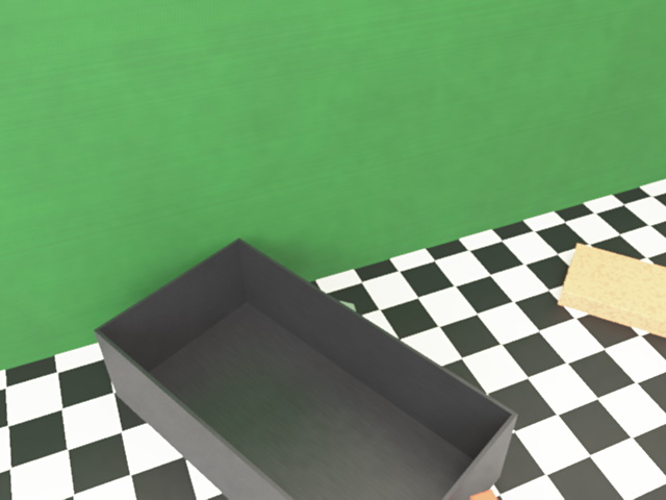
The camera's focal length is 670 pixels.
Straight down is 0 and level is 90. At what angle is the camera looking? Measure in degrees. 49 degrees.
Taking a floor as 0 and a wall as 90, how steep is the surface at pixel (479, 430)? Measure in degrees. 90 degrees.
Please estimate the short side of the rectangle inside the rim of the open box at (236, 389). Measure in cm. 12.2cm.
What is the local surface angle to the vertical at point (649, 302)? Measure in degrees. 90 degrees.
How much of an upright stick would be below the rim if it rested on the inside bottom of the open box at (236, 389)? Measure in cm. 6.6cm.
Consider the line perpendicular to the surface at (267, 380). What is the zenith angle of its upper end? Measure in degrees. 0 degrees.
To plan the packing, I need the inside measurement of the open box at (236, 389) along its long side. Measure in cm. 23.8cm.
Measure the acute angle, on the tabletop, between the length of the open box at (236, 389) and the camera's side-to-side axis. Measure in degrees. 42 degrees.
